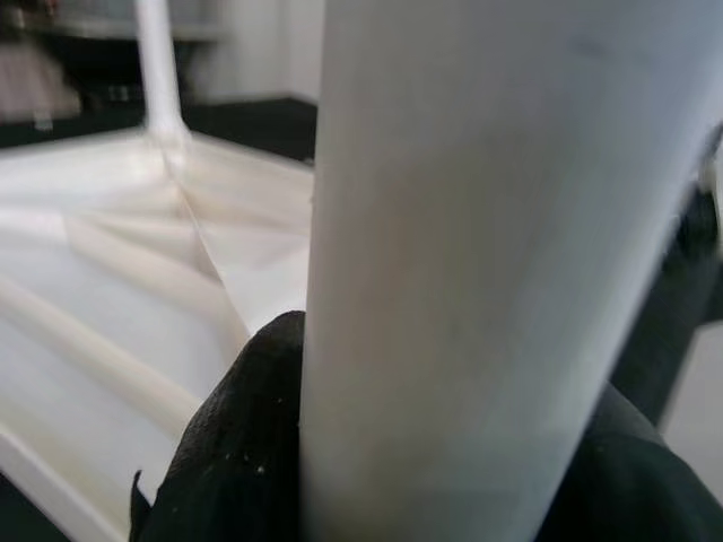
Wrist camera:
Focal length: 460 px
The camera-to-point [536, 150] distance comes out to 0.045 meters.
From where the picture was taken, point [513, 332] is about 0.056 meters away.
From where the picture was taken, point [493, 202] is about 0.048 meters away.
